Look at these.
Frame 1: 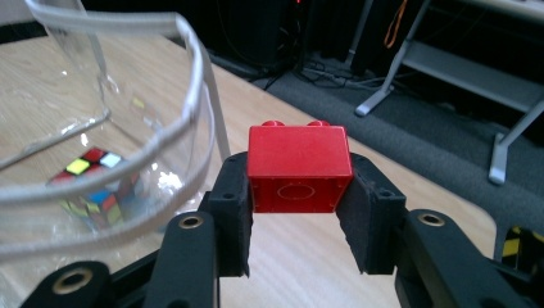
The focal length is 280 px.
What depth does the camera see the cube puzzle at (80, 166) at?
0.9 feet
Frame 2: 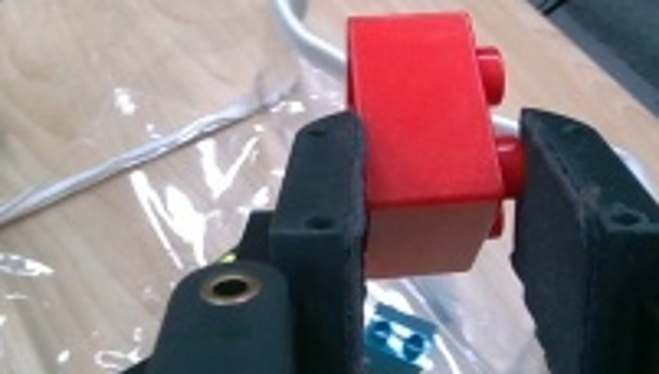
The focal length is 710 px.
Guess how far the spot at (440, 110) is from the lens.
0.4 feet
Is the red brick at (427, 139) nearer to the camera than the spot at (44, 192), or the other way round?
the red brick at (427, 139)
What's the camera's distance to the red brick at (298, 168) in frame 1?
0.3 feet
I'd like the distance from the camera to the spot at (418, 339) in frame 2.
1.1 feet
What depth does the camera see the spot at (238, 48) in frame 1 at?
5.7 feet
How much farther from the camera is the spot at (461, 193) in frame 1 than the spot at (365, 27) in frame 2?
4.0 feet
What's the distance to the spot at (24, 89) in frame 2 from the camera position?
1.4 feet
